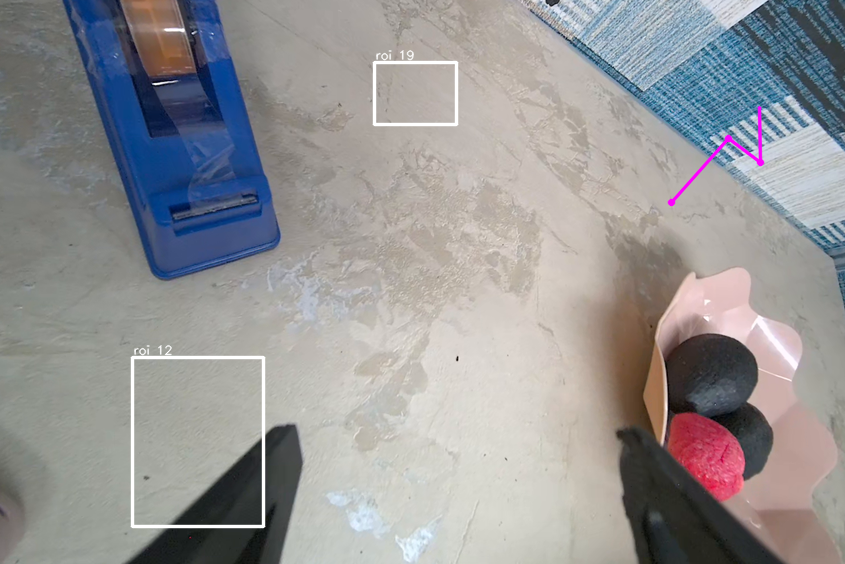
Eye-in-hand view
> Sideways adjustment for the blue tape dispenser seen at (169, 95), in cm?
13.1 centimeters left
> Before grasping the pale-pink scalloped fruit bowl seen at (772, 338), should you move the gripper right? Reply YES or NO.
YES
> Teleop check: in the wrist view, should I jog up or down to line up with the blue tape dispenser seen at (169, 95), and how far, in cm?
6.0 centimeters up
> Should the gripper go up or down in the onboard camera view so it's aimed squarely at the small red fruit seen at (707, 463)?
down
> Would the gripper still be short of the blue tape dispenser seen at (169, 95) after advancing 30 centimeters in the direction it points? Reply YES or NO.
NO
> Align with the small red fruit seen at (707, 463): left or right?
right
